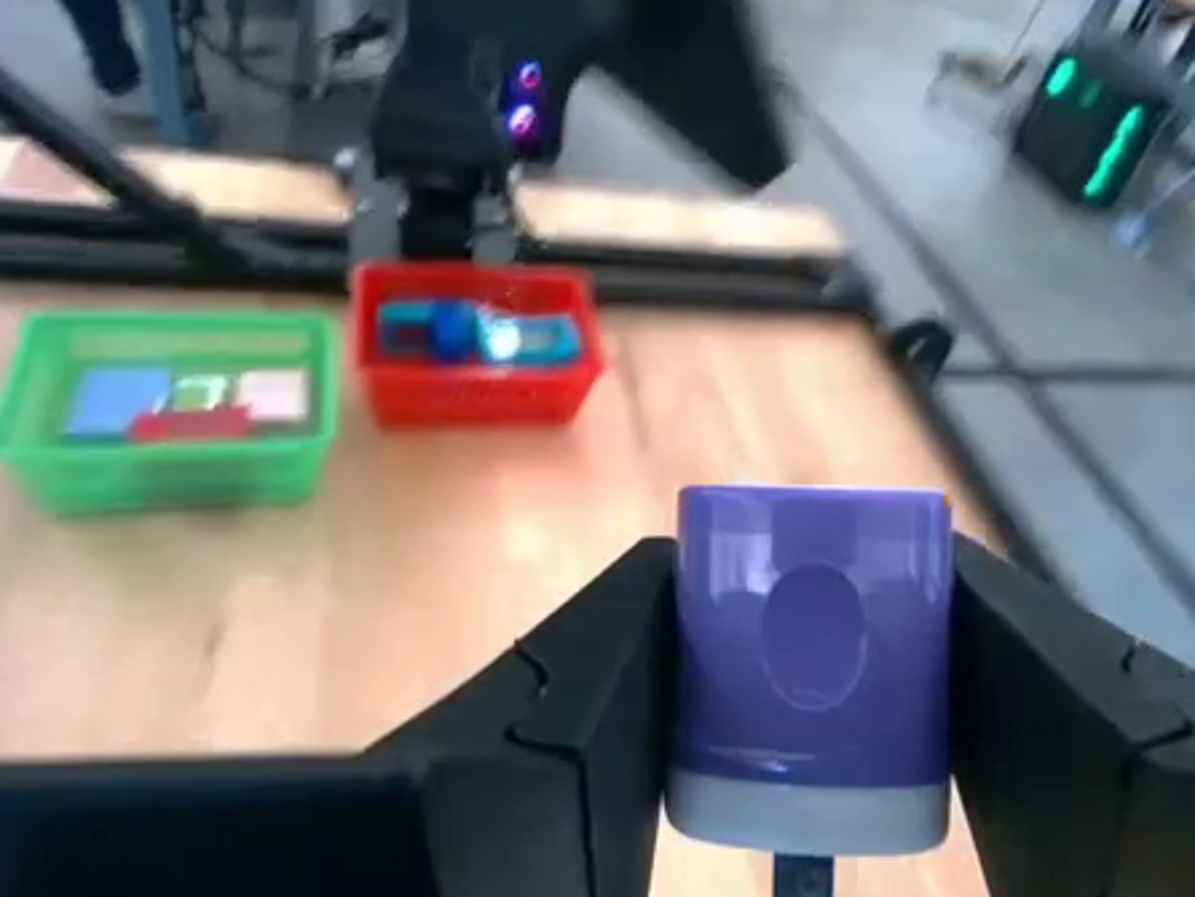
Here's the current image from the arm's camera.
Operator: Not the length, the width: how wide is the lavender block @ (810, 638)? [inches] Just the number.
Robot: 1.0
